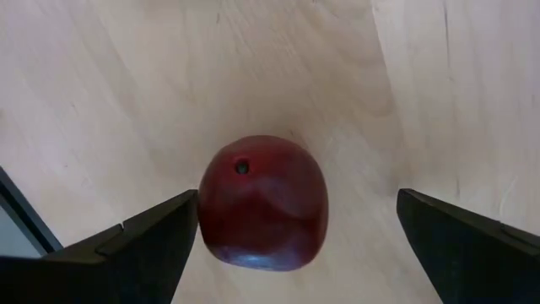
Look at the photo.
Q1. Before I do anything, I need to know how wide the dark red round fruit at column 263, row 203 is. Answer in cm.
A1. My estimate is 4.1 cm.

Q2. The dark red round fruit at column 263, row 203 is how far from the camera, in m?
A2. I'd say 0.077 m.

